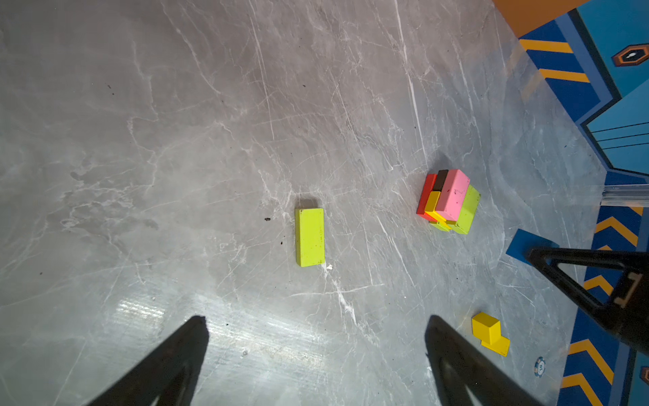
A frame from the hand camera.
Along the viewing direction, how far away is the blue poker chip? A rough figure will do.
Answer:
roughly 19 inches
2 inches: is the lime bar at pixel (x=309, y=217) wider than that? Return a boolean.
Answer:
false
